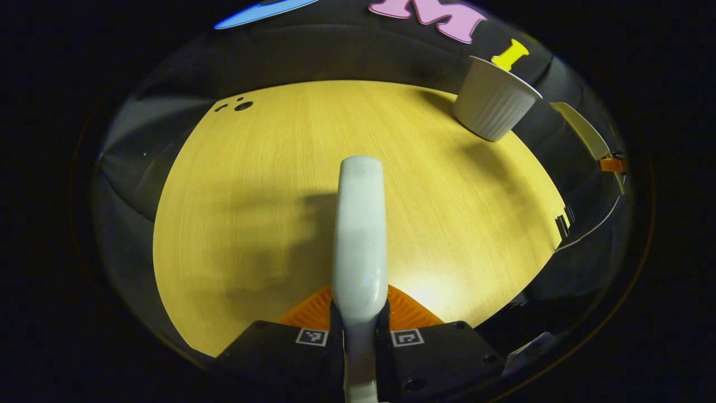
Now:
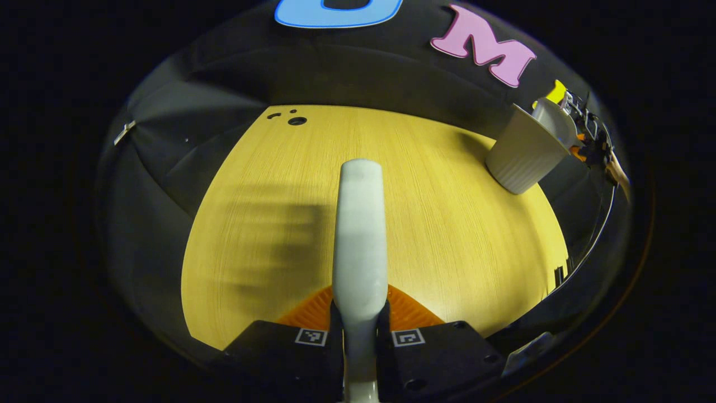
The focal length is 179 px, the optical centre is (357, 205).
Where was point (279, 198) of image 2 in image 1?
[230, 184]
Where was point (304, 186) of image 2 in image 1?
[253, 166]
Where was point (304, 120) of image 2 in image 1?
[251, 103]
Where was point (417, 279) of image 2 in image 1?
[398, 247]
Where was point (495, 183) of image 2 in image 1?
[468, 133]
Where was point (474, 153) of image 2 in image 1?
[439, 107]
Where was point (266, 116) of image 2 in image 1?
[214, 110]
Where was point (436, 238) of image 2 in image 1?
[412, 196]
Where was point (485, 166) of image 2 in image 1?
[454, 118]
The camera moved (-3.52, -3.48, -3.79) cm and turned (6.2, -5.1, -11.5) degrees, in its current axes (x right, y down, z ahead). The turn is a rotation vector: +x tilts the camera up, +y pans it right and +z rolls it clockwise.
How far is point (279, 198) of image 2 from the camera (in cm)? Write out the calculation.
In image 1: (230, 184)
Lens distortion: too large to triangulate
Depth by eye ≈ 28.5 cm
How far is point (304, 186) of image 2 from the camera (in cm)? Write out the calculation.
In image 1: (253, 166)
Lens distortion: too large to triangulate
Depth by eye ≈ 30.7 cm
